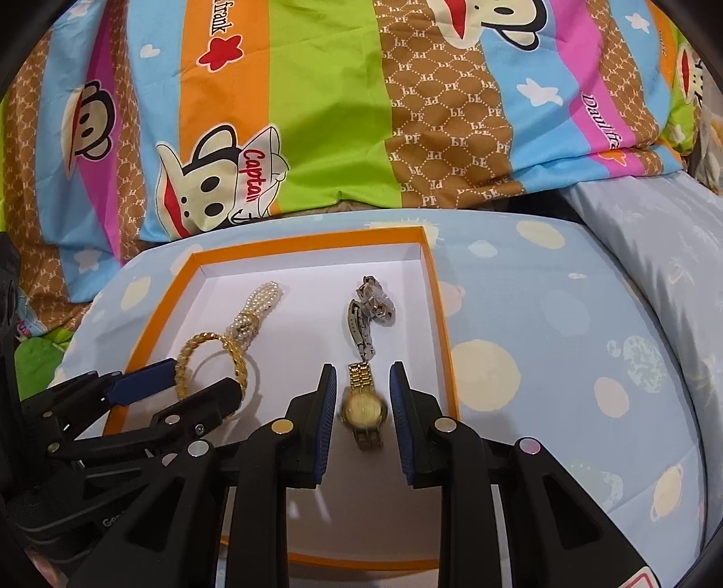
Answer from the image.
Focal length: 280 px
Input: Looking at this photo, what's the depth of the gold watch at [364, 407] in cm? Leave out the unit.
Output: 12.9
Input: The blue spotted cushion at [542, 362] closer than 20 cm to the lens?
Output: Yes
Input: does the striped cartoon-monkey blanket at [316, 113] sit further than 10 cm away from the lens
Output: Yes
Input: How far off is the silver watch at [368, 312] from whoever took this picture in cm? Leave out the unit.
Output: 17.5
Input: Estimate the camera's range to pixel [513, 112]. Answer in cm. Leave out the unit.
Output: 23.9
Input: Along the viewing direction, how far away is pixel [330, 137] in cm? Leave out the unit.
Output: 28.6
Input: How far would I have to move to get from the silver watch at [368, 312] to the gold watch at [364, 407] in a straight line in cm? Leave out the unit.
Output: 6.4
Input: Please determine how far apart the blue spotted cushion at [542, 362] and the striped cartoon-monkey blanket at [316, 113] are. Answer in cm. Leave out the unit.
Output: 32.7
